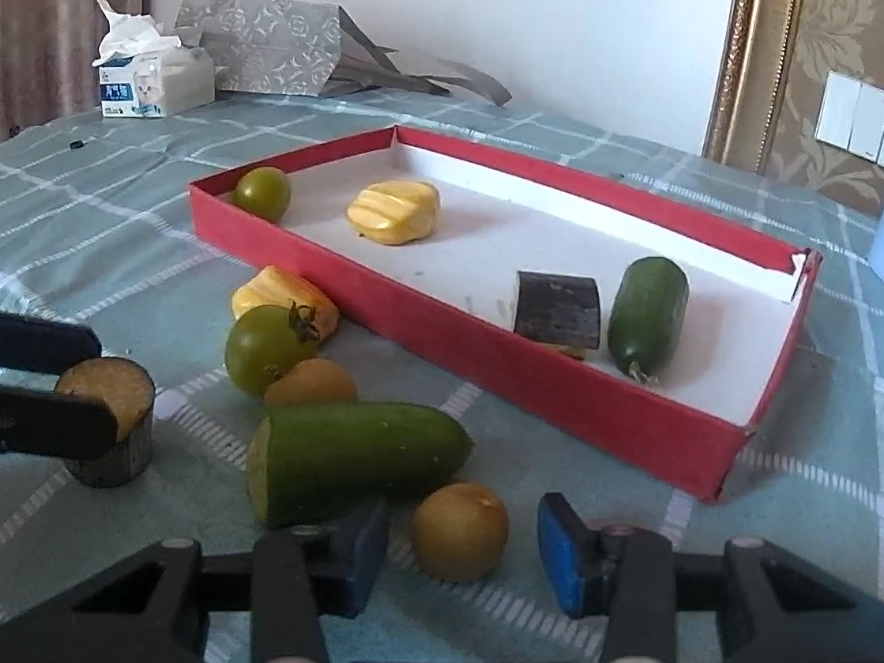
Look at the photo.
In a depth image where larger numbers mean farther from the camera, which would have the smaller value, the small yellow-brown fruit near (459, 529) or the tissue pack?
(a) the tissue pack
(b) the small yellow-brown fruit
b
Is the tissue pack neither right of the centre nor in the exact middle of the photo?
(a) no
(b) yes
b
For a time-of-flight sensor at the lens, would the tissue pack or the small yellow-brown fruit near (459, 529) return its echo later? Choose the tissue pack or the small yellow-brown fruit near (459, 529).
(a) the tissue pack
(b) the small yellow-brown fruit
a
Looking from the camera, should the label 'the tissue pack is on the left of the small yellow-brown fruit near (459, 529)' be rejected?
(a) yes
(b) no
b
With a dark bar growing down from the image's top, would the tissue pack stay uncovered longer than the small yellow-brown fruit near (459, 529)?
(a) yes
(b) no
b
